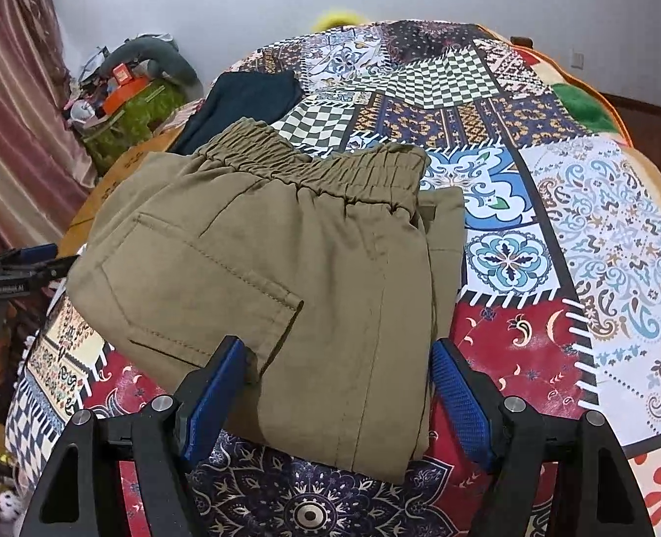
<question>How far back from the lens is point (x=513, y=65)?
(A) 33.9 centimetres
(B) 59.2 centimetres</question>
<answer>(A)</answer>
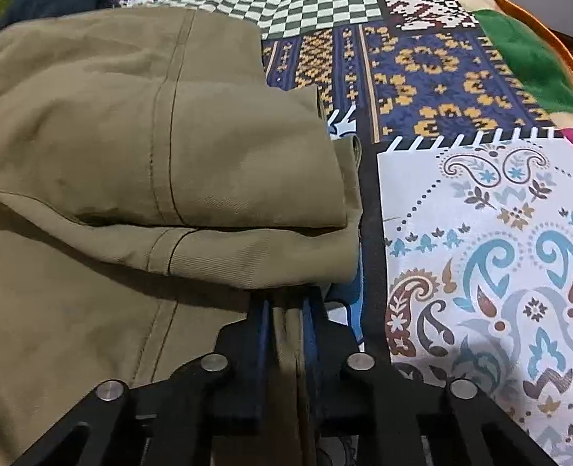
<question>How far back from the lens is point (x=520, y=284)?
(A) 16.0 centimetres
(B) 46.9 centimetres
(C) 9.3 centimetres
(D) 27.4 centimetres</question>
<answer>(C)</answer>
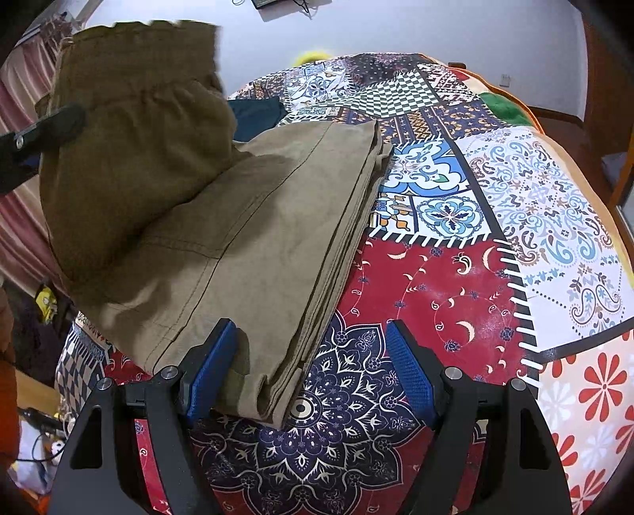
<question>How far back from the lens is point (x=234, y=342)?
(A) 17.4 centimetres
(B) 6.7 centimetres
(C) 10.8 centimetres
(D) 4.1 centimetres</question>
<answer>(C)</answer>
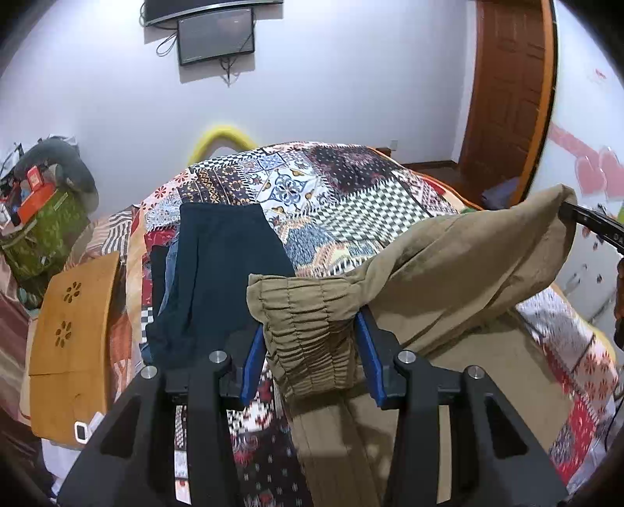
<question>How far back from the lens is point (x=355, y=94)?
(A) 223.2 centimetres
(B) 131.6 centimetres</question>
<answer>(B)</answer>
